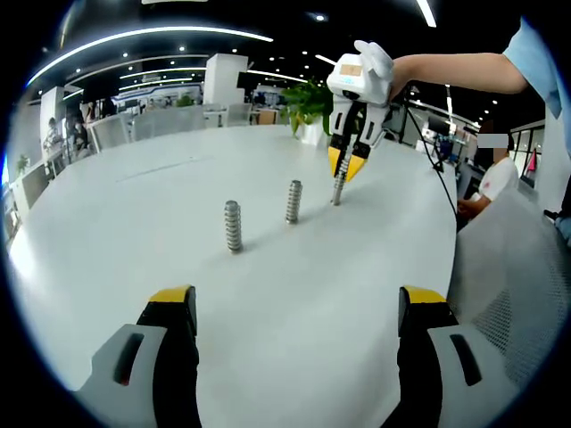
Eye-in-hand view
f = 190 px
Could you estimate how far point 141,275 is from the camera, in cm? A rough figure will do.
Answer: I'd say 14 cm.
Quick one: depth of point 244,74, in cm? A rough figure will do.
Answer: 313 cm, roughly.
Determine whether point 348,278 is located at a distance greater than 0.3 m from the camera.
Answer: no
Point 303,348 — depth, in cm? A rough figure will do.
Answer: The depth is 11 cm.
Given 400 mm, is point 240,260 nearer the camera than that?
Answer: yes
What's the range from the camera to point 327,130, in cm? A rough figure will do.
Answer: 62 cm or so.
